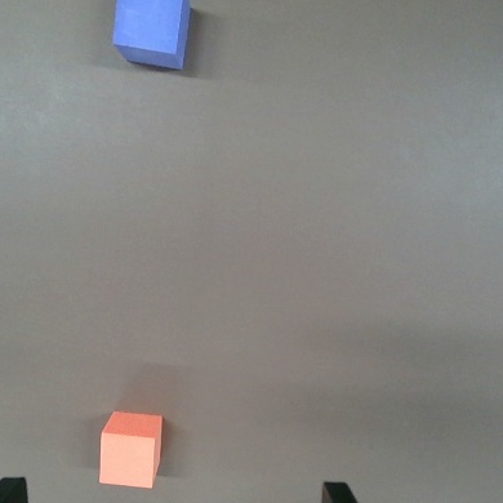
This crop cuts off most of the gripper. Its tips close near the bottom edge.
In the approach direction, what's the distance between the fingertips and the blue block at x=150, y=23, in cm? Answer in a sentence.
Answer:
Ignoring sideways offset, the blue block at x=150, y=23 is ahead of the fingertips along the tool axis by 32.3cm.
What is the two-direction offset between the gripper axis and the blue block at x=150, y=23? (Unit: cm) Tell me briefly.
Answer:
You'd move 4.3cm left and 28.4cm up.
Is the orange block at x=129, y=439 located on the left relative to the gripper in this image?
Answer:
Yep.
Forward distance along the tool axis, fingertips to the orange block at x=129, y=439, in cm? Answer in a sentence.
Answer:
Along where the gripper points, the separation between its tips and the orange block at x=129, y=439 is 37.7cm.
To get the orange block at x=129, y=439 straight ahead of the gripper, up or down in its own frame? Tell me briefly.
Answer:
You'd move down.
